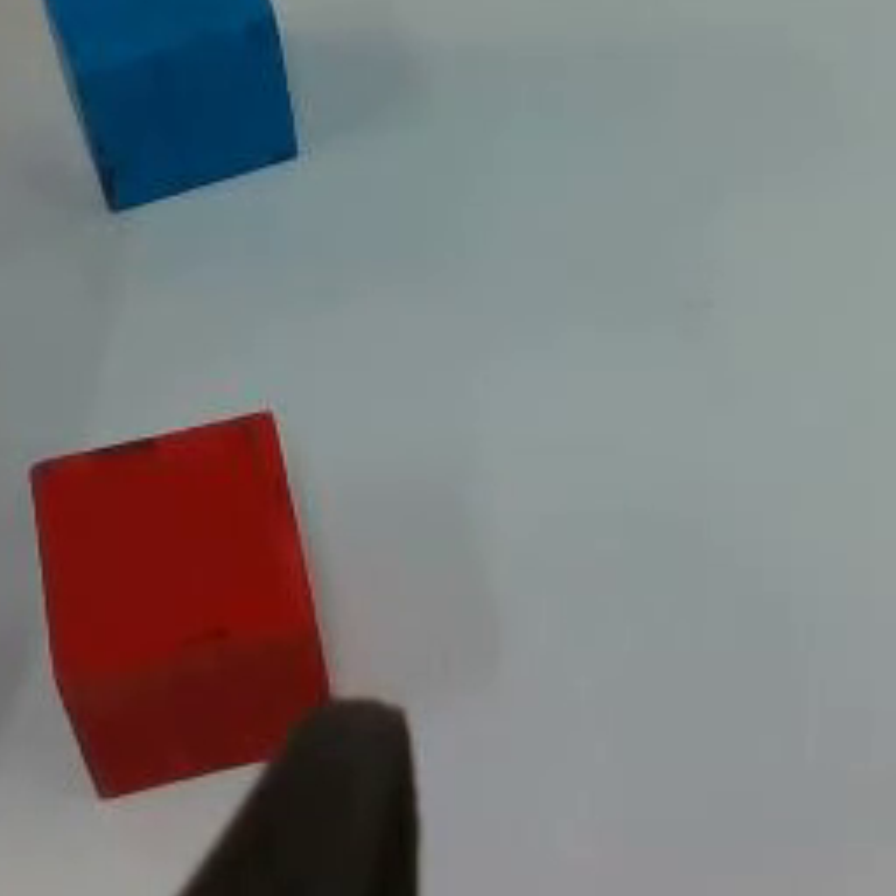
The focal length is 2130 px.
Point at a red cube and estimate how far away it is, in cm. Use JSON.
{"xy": [183, 593], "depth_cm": 39.0}
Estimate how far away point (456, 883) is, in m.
0.404
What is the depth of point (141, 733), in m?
0.394
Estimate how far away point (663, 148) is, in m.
0.524
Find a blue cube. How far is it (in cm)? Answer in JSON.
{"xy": [159, 47], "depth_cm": 48.0}
